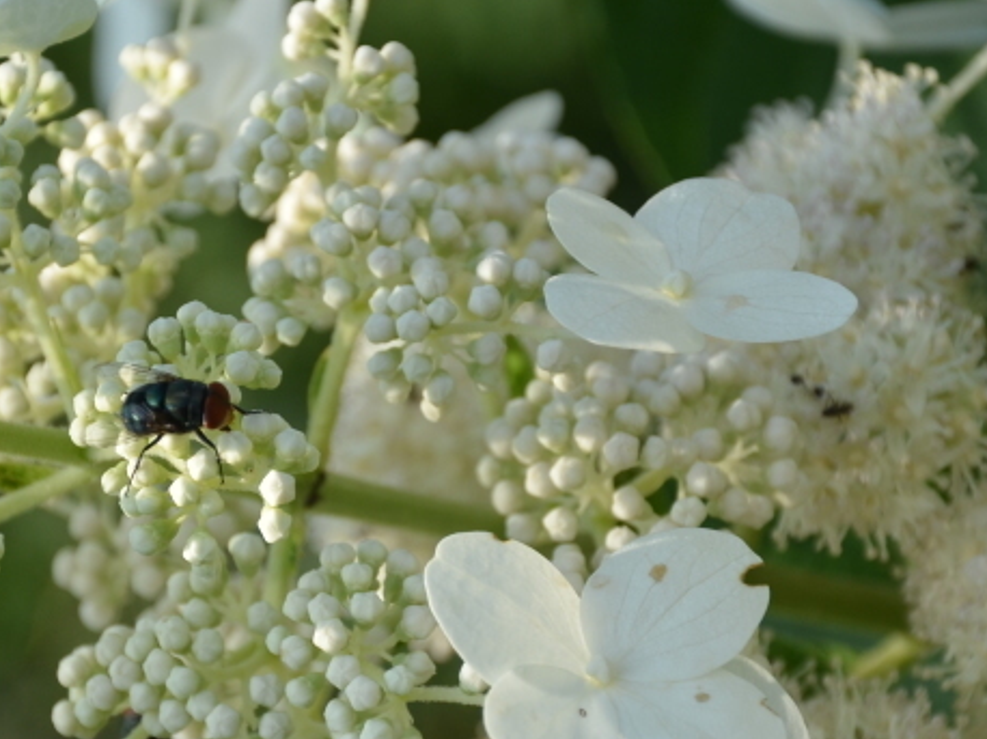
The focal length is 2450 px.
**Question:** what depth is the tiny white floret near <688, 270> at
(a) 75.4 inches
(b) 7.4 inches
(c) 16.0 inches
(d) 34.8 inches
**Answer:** b

